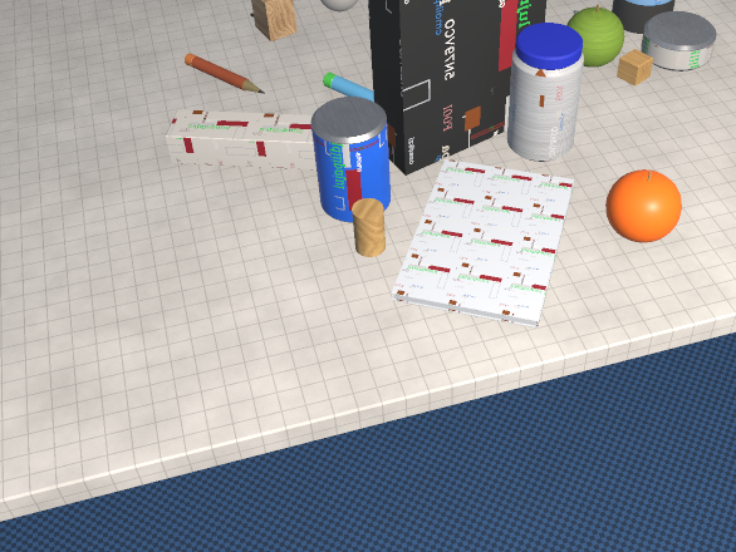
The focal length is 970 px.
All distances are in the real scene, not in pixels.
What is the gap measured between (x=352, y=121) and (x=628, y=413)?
1157 millimetres

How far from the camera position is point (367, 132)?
92.5cm

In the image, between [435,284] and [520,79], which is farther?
[520,79]

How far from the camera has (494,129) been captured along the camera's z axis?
42.44 inches

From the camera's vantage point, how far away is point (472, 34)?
0.971m

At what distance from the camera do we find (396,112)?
3.281 feet

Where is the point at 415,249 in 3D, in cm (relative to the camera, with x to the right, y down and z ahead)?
(4.6, -2.7, 95.4)

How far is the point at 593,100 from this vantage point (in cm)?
112.2

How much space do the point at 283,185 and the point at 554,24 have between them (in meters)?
0.330

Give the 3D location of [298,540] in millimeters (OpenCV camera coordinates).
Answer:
(-125, 474, 1732)

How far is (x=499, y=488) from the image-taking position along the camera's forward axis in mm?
1780

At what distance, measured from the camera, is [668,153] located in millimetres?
1049

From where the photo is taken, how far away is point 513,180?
1.018 meters

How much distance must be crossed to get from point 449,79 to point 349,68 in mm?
234

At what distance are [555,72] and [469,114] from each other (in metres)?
0.113
